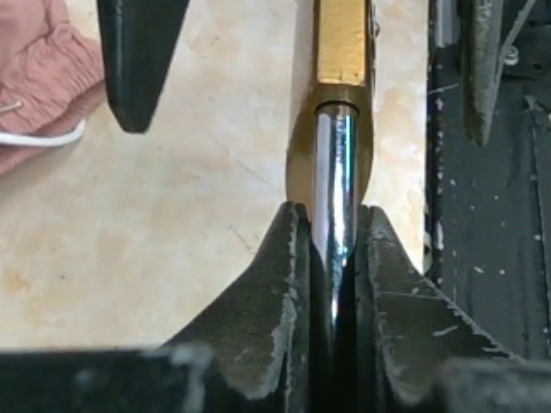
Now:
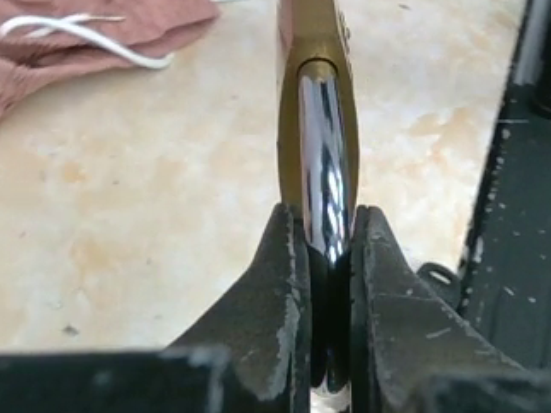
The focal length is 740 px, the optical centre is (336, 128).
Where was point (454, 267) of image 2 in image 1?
[419, 258]
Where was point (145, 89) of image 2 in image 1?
[66, 167]
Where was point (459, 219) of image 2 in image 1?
[414, 208]
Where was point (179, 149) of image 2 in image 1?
[117, 221]
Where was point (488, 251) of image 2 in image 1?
[450, 235]
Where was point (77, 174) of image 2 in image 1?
[20, 281]
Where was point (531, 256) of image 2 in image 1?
[491, 227]
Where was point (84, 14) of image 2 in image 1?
out of view
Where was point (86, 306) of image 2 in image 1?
out of view
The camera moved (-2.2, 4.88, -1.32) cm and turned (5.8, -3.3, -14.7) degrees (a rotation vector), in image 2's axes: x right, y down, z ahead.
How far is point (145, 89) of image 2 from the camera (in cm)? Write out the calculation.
Same point in image 1: (66, 167)
Lens distortion: small
Corrected for the turn = (66, 167) rotated by (-5.8, 3.3, 14.7) degrees = (101, 177)
Disparity in y = 177 - 89 = 88 px
Pixels from centre = 177 - 128 = 49 px
Depth = (focal length · move down - pixels from centre · move ahead) / disparity = (740 · 4.88 - 49 · (-1.32)) / 88 = (3611.2 - (-64.68)) / 88 = 3675.88 / 88 = 41.8 cm
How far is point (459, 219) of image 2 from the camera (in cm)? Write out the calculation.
Same point in image 1: (414, 208)
Lens distortion: small
Corrected for the turn = (414, 208) rotated by (-5.8, 3.3, 14.7) degrees = (426, 308)
Disparity in y = 308 - 219 = 89 px
Pixels from centre = 308 - 128 = 180 px
Depth = (focal length · move down - pixels from centre · move ahead) / disparity = (740 · 4.88 - 180 · (-1.32)) / 89 = (3611.2 - (-237.6)) / 89 = 3848.8 / 89 = 43.2 cm
